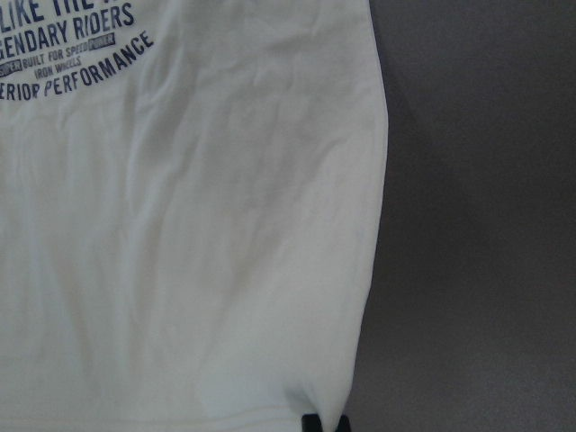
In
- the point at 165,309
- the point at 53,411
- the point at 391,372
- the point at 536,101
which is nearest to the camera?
the point at 536,101

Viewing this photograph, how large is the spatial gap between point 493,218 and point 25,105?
0.286 m

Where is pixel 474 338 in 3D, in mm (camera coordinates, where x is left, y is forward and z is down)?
(-97, 218, 65)

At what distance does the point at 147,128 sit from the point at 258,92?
7.1 cm

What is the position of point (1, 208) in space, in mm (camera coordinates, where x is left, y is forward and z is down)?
(190, 274, -4)

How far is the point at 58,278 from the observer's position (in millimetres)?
269

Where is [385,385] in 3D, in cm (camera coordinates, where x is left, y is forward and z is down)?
(-5.4, 23.1, 9.5)

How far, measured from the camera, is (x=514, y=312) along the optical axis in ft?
0.700

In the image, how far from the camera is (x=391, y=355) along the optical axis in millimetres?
229

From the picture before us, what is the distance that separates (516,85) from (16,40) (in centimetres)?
29.3

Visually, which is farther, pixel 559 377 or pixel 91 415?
pixel 91 415

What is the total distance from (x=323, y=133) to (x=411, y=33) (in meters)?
0.067

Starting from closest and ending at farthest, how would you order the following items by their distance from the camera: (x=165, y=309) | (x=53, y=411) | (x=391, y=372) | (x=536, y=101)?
(x=536, y=101)
(x=391, y=372)
(x=165, y=309)
(x=53, y=411)

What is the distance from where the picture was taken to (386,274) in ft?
0.739

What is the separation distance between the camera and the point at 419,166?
0.711ft

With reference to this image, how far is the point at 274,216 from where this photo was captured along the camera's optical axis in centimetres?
23.3

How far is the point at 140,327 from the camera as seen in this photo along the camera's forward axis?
0.259 m

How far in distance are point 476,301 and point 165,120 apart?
0.199 meters

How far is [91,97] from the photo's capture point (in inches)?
9.95

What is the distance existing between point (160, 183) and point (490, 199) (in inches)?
7.18

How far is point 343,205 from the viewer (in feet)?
0.728

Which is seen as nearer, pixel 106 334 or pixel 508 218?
pixel 508 218

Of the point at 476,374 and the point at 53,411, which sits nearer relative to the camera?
the point at 476,374
